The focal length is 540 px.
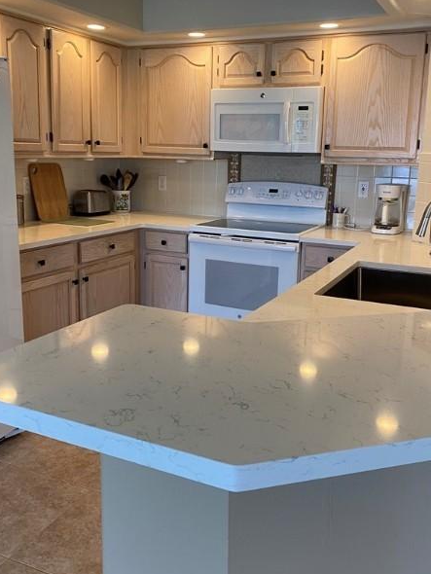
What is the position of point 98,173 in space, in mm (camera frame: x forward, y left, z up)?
(4026, 877, 853)

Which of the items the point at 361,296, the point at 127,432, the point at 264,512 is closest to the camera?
the point at 127,432

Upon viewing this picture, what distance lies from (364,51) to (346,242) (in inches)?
44.7

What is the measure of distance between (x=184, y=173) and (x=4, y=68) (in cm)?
190

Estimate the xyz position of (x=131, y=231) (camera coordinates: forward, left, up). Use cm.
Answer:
(355, 55, 37)

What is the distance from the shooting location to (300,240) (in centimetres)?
315

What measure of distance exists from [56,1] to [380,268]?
2140 mm

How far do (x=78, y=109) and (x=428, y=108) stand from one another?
2058mm

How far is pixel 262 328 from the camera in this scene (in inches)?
45.1

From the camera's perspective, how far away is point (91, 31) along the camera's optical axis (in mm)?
3342

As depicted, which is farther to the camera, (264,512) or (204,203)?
(204,203)

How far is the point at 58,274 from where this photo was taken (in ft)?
9.75

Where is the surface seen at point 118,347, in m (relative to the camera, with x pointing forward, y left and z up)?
(1.02, 0.18, -0.11)

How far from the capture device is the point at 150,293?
147 inches

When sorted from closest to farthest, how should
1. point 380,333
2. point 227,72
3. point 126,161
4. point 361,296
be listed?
1. point 380,333
2. point 361,296
3. point 227,72
4. point 126,161

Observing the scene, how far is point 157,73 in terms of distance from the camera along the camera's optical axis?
363 cm

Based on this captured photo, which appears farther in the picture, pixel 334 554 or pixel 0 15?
pixel 0 15

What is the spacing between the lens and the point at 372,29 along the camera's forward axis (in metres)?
3.01

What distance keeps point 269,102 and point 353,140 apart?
1.85 feet

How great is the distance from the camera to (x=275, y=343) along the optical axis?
105 cm

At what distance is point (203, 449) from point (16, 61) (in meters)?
2.78

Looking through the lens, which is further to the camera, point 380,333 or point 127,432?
point 380,333

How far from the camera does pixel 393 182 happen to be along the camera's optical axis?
3.37 metres
